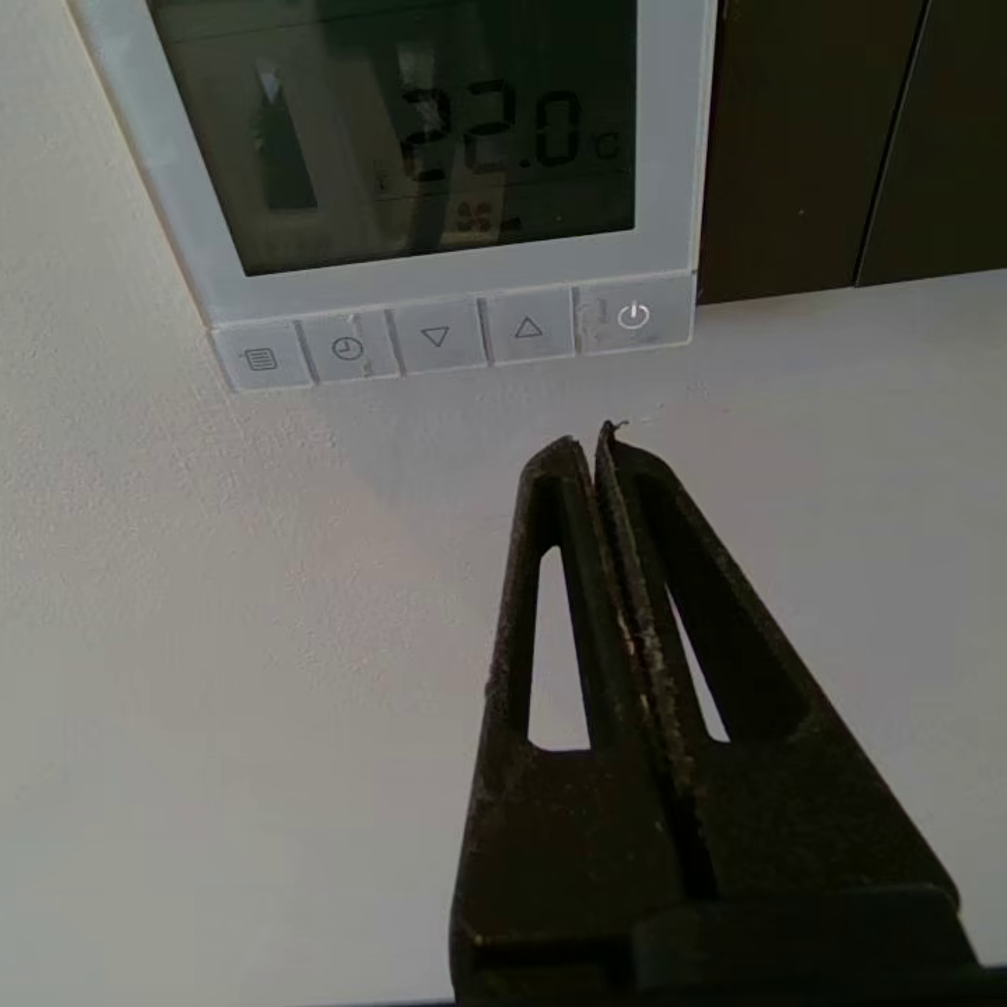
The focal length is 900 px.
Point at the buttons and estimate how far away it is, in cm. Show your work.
Location: (439, 337)
Opposite edges: (396, 342), (482, 331)
Size in the image = sqrt((482 - 396)**2 + (342 - 331)**2) = 87 px
Physical size ~ 1.5 cm
Depth = focal length * physical size / size in the image = 900 * 1.5 / 87 = 15.5 cm
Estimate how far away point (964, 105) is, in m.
0.138
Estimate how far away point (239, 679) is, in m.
0.264
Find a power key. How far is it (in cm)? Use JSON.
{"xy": [634, 319], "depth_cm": 15.8}
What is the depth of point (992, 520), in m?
0.228
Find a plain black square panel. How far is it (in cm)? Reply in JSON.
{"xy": [967, 127], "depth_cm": 14.0}
